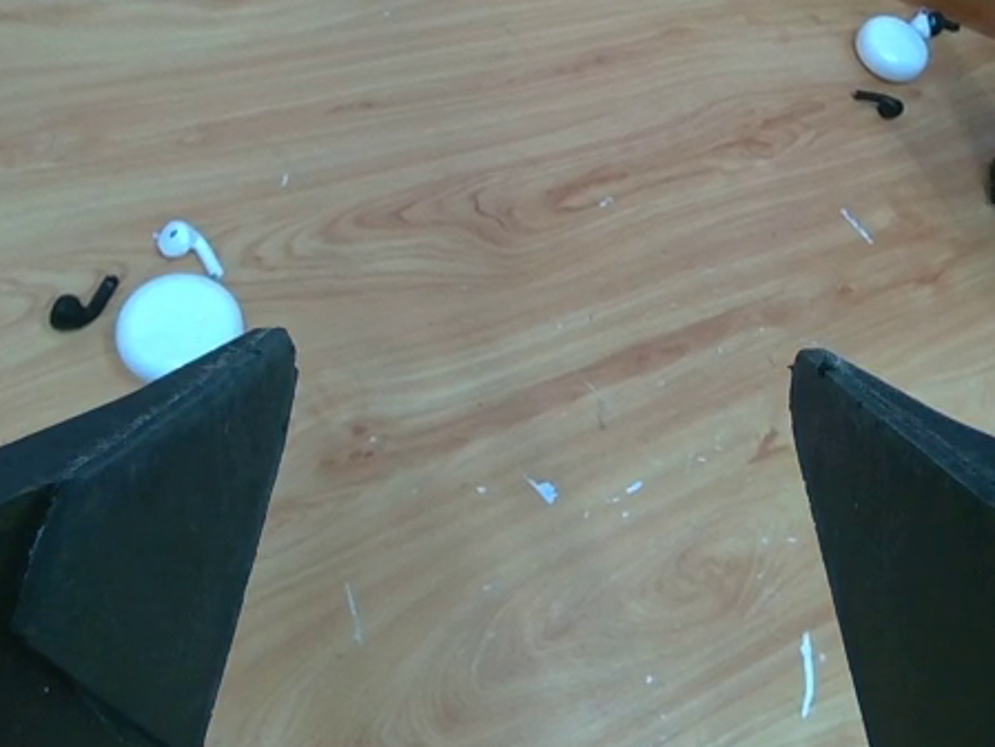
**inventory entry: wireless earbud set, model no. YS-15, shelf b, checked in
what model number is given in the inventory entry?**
YS-15

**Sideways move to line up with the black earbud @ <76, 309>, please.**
It comes to 19 centimeters left.

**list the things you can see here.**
black and white earbuds, rounded white cases, white scraps, a wooden surface and two dark gripper fingers.

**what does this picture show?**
a wooden surface with black and white earbuds and rounded white cases on it, seen between two dark gripper fingers.

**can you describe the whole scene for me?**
two dark gripper fingers reach in from the lower left and lower right over a wood-grain surface. black and white earbuds sit by a rounded white case on the left, and there's a similar group in the top right corner. small white scraps are scattered across the surface.

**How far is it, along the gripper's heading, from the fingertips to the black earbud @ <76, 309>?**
Approx. 12 centimeters.

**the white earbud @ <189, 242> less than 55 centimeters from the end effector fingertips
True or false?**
true

